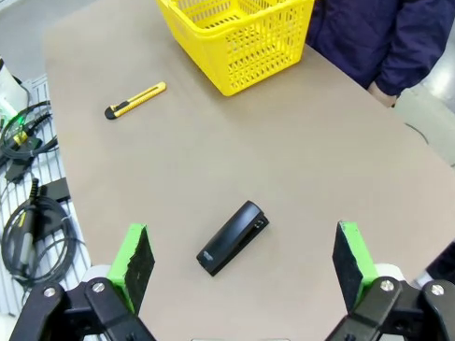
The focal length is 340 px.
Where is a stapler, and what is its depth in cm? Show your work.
Pixel: (234, 237)
Endpoints: (202, 267), (261, 209)
Apparent span = √((261 - 202)² + (267 - 209)²) = 83 px
True span ≈ 11.5 cm
Depth = focal length · true span / apparent span = 340 · 11.5 / 83 = 47.1 cm
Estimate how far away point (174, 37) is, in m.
0.801
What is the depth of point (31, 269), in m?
0.602
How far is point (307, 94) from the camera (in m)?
0.658
